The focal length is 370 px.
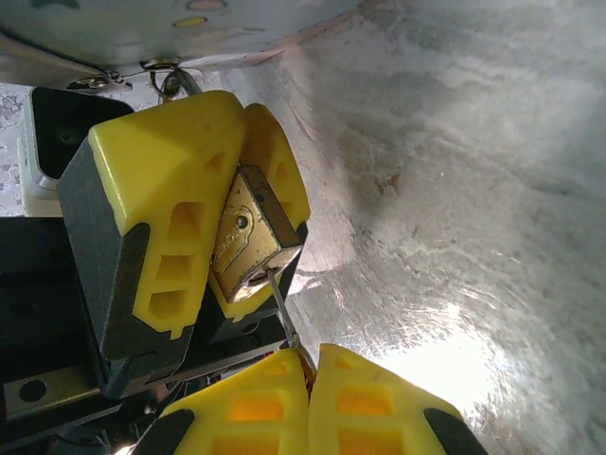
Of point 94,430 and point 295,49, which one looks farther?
point 94,430

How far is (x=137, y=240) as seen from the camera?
0.274 feet

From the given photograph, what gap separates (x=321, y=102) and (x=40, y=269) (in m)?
0.10

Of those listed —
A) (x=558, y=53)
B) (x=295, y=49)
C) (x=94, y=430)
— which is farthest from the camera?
(x=94, y=430)

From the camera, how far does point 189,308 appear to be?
0.10 metres

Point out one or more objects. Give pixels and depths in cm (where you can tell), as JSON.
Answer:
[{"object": "brass padlock", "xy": [248, 242], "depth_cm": 9.2}, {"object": "thin silver key", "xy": [281, 303]}]

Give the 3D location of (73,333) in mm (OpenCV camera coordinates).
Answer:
(-71, 33, 113)

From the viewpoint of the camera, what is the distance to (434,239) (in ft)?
0.24

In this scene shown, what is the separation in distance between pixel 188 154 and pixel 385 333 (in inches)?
2.85

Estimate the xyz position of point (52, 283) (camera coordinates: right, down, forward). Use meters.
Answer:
(-0.082, 0.018, 0.119)

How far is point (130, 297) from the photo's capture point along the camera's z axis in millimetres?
89

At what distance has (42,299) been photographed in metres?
0.11

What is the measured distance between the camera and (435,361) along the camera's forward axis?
8.3 centimetres

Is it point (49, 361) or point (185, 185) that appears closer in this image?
point (185, 185)

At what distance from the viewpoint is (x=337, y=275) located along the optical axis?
13.8cm

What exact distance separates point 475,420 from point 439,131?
0.06 m

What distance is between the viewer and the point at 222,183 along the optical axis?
91mm

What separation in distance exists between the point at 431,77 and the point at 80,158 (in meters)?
0.09
